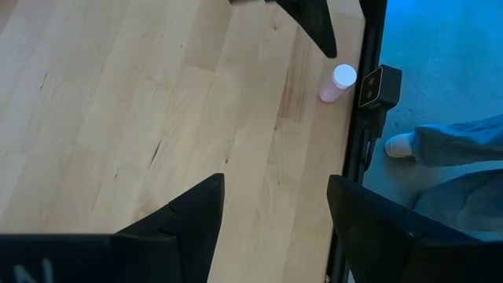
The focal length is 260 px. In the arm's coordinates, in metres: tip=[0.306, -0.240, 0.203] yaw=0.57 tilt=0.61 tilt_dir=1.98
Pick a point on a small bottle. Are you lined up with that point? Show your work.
Small bottle: pixel (341, 81)
Going straight down, the gripper lands at: (244, 201)
Error right in the picture ≈ 0.102 m
Error up in the picture ≈ 0.128 m
Picture right, in the arm's axes = (cos(yaw), sin(yaw)) = (cos(0.57), sin(0.57)) = (0.842, 0.540)
Picture up, in the arm's axes = (-sin(yaw), cos(yaw)) = (-0.540, 0.842)
Move = error right × picture right + error up × picture up = 0.102 × (0.842, 0.540) + 0.128 × (-0.540, 0.842) = (0.017, 0.163) m
Goal = tip + move = (0.306, -0.240) + (0.017, 0.163) = (0.323, -0.077) m
Distance to move = √(0.017² + 0.163²) = 0.164 m
Lined up (within 0.02 m)? 0.164 ≥ 0.02, so no
